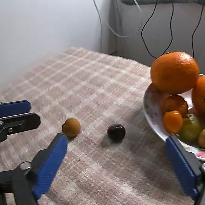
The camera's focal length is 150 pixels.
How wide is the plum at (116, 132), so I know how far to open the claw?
0.025 m
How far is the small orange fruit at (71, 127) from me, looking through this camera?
0.195 m
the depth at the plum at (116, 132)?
0.189 m
